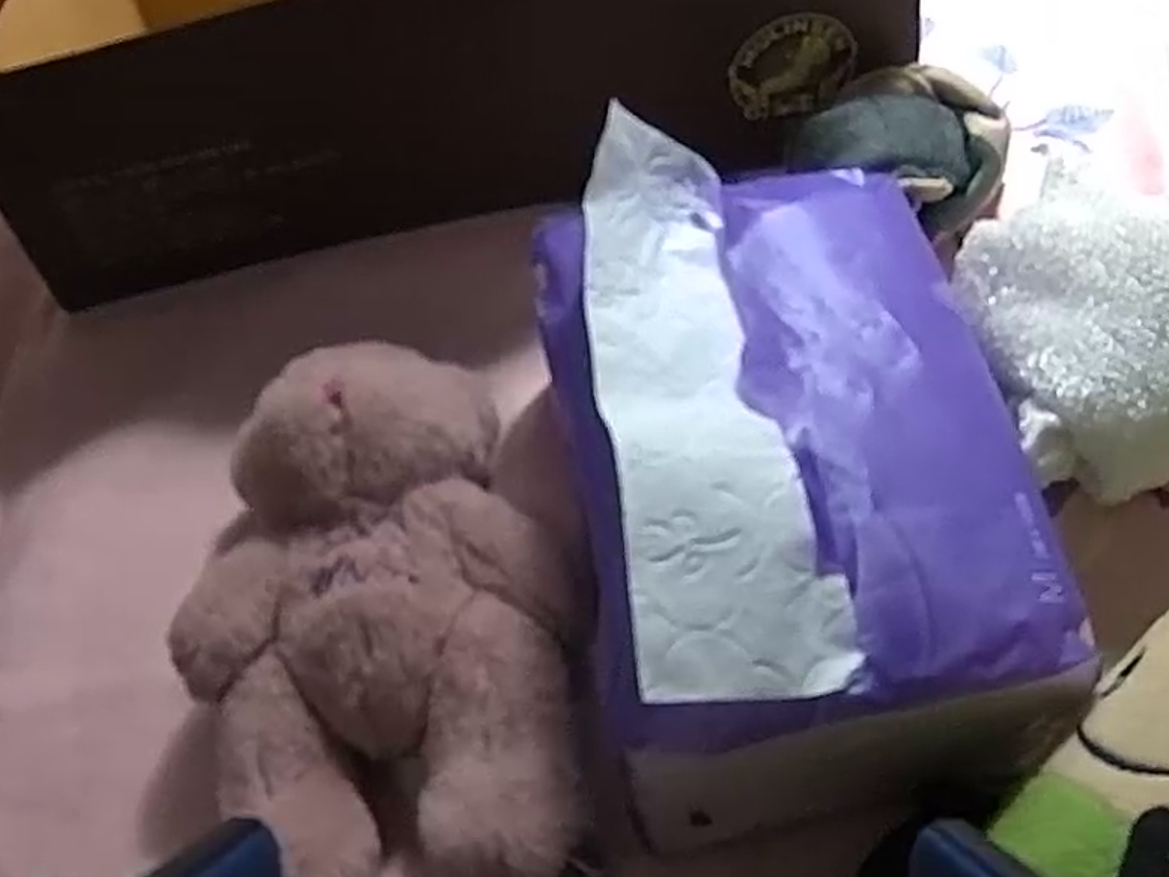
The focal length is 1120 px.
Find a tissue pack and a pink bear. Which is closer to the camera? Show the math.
Tissue pack: pixel (805, 527), depth ≈ 21.5 cm
Pink bear: pixel (376, 605), depth ≈ 25.2 cm
Depths: 21.5 < 25.2
Closer: tissue pack
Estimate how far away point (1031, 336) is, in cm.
25.8
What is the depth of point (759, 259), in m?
0.26
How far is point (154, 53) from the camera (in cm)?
28.7
